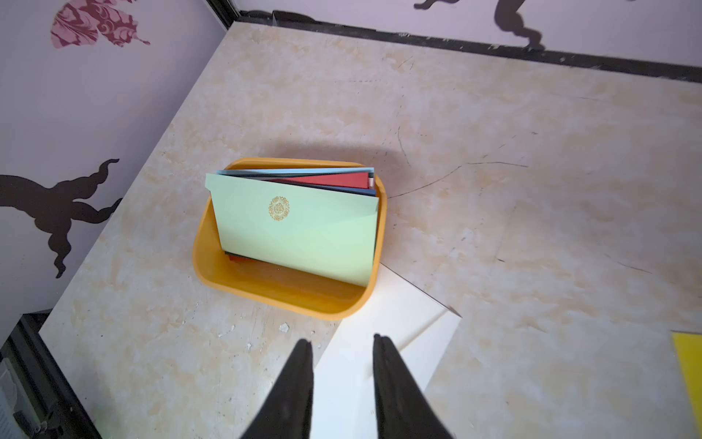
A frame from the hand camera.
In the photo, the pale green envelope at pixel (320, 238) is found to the left of the gripper.
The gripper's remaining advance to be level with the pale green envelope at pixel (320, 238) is one hundred seventy-six millimetres.
